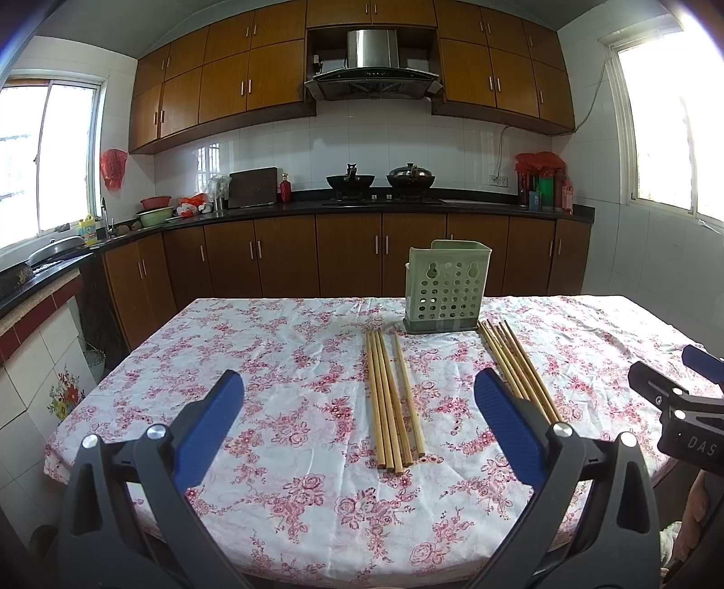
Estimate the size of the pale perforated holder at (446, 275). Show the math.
True size ≈ 15.8 cm
Edges: (445, 332), (449, 240)
Size in the image = √((449 - 445)² + (332 - 240)²) = 92 px
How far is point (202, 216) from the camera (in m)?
1.791
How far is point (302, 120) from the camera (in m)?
1.831
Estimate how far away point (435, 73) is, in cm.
146.5
